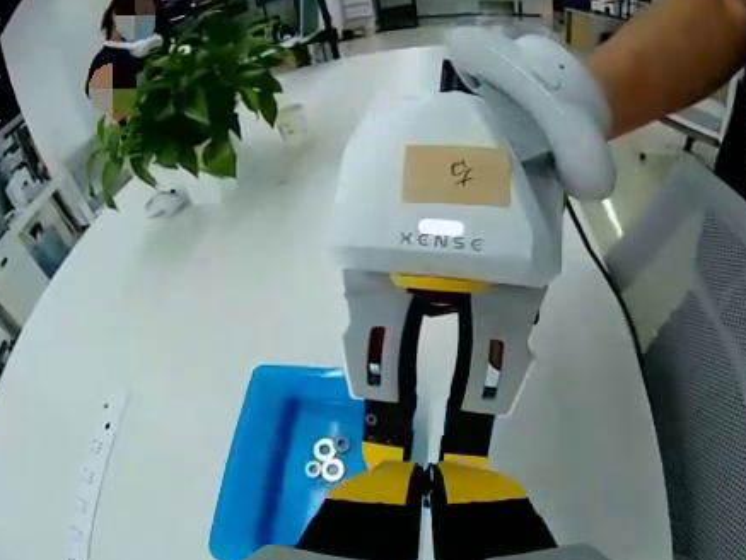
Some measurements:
If you measured the tan sticker with a tape, what would you get along its longest side? Give it in mm. approximately 25 millimetres
From the camera, how far is the tan sticker? Give it in mm. approximately 81 millimetres
